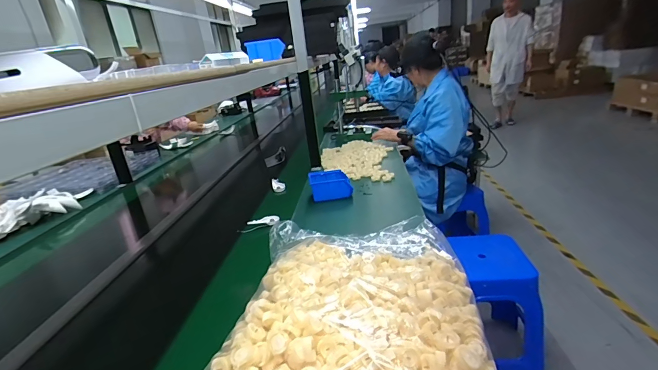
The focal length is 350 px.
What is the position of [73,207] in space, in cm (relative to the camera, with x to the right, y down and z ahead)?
(-100.2, 9.0, 135.5)

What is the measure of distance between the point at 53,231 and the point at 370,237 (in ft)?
4.04

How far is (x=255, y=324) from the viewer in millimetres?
532

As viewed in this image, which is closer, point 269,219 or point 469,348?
point 469,348

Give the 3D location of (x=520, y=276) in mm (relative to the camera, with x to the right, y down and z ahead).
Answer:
(637, 306, 1150)

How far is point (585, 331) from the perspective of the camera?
57.51 inches

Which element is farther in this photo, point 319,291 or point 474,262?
point 474,262

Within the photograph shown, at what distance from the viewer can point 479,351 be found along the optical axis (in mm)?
469

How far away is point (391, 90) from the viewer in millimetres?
2673

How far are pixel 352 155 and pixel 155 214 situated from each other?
177.8 centimetres

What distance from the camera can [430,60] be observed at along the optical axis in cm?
158.3

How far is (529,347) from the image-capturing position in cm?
124.4

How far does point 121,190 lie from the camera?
1.62 meters

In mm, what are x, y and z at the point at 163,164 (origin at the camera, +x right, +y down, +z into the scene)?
(-977, -118, 2040)

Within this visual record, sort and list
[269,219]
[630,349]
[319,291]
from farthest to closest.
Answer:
[630,349]
[269,219]
[319,291]

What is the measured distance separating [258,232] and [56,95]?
0.78 meters

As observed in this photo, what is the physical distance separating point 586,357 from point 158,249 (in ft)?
6.43

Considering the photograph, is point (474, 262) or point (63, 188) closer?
point (474, 262)

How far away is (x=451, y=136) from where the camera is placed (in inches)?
59.68

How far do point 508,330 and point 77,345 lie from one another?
177.1cm

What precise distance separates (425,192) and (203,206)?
4.784 feet

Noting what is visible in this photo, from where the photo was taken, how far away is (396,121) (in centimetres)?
212.5

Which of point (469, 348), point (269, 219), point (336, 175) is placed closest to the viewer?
point (469, 348)
